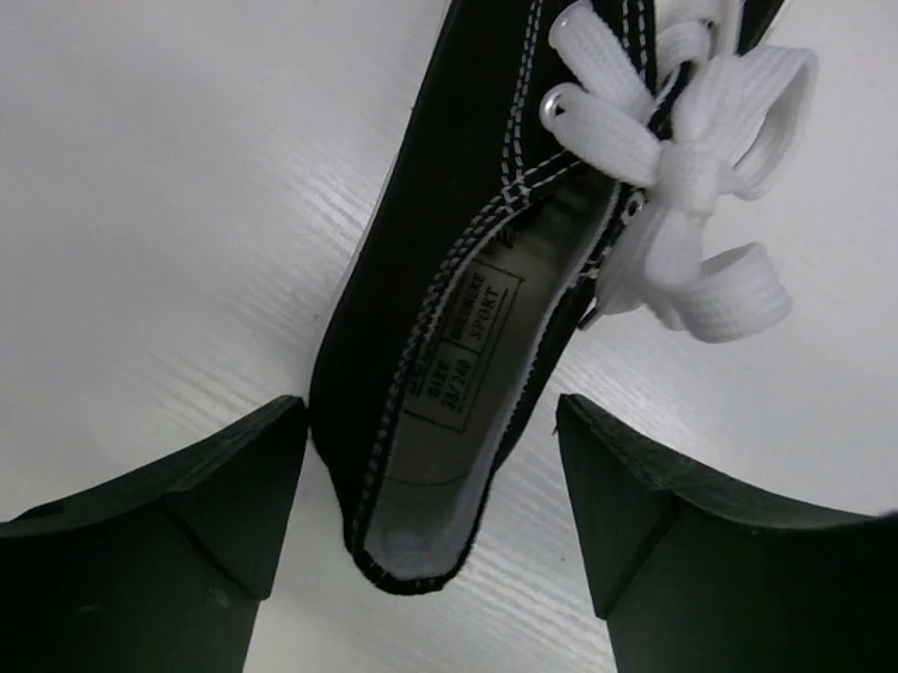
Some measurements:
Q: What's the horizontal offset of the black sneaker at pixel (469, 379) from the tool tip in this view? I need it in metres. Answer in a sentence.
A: The left/right gap between the gripper fingers and the black sneaker at pixel (469, 379) measures 0.011 m right.
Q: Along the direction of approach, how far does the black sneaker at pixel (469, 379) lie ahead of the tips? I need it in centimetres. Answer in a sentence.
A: The gripper's remaining advance to be level with the black sneaker at pixel (469, 379) is 1.4 cm.
